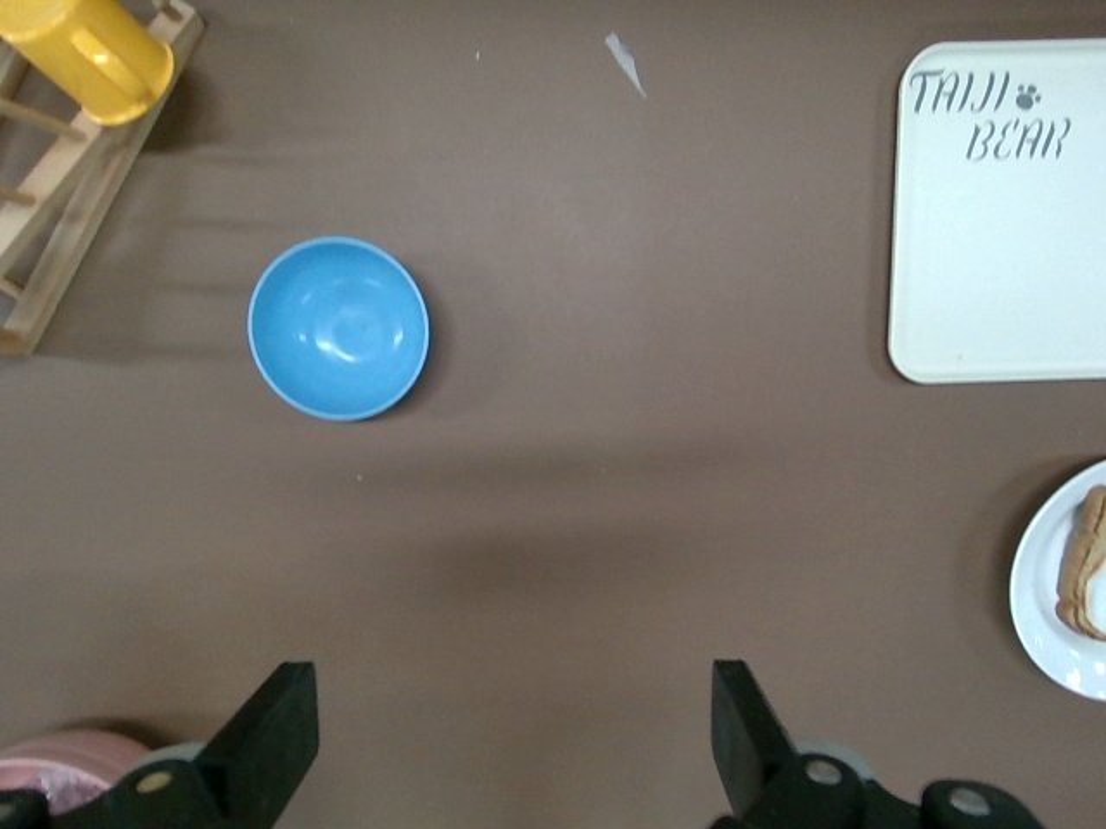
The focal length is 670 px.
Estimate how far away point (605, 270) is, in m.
0.542
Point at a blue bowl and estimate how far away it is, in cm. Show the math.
Pixel: (339, 323)
Edges: (338, 237), (338, 420)
Span in pixels = 420 - 237 = 183 px
Real span ~ 13.6 cm
Distance = focal length * real span / span in pixels = 670 * 13.6 / 183 = 49.8 cm
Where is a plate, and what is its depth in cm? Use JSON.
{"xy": [1074, 660], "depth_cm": 58.5}
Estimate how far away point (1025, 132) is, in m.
0.530
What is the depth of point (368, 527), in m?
0.568
